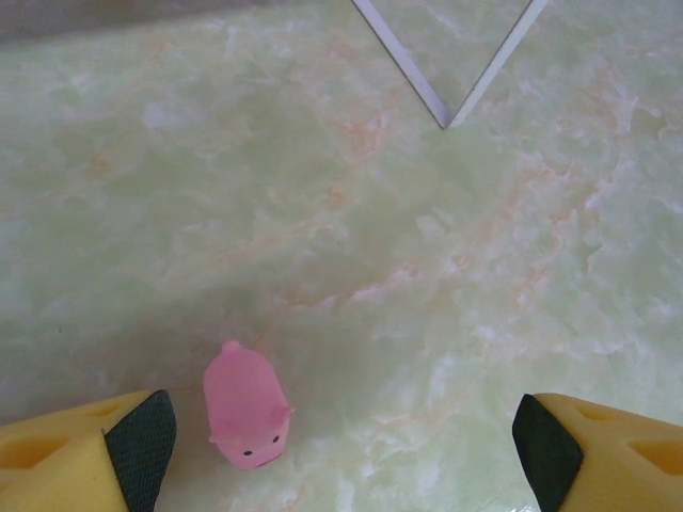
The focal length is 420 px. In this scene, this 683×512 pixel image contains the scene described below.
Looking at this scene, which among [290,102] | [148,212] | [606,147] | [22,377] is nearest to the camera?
[22,377]

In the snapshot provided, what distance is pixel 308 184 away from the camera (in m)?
0.235

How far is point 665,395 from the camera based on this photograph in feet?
0.762

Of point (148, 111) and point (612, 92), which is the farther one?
point (612, 92)

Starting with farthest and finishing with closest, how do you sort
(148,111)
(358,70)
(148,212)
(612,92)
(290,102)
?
(612,92), (358,70), (290,102), (148,111), (148,212)

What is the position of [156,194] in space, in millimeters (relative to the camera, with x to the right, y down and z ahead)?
(-94, -31, 212)

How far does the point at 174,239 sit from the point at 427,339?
0.136 metres

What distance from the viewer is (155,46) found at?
250 mm

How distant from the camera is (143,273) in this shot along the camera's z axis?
19.5 centimetres

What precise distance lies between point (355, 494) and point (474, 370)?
0.083m

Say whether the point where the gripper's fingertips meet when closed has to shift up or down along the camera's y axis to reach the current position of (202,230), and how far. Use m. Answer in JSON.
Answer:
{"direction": "up", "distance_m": 0.042}

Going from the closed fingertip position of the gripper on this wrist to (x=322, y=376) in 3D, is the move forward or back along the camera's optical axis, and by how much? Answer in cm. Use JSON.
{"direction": "forward", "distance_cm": 9.9}

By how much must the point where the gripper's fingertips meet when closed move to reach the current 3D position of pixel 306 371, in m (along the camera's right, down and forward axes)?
(-0.017, 0.024, 0.098)

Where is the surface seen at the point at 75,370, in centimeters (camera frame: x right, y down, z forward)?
(-11.0, 4.8, 17.2)

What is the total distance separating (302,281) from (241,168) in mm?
73

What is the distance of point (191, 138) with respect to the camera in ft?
0.754

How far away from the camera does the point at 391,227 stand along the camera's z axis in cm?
23.6

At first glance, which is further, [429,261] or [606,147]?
[606,147]

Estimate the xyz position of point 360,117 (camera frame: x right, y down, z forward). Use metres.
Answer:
(0.012, -0.087, 0.264)

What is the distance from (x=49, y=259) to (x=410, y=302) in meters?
0.172

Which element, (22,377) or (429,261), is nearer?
(22,377)

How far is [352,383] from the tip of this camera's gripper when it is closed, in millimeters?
106

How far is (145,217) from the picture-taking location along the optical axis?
8.10 inches

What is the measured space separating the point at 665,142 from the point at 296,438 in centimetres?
35.3

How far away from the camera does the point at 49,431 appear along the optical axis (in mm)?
71

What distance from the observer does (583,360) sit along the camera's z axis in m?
0.229

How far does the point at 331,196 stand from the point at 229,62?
110 mm
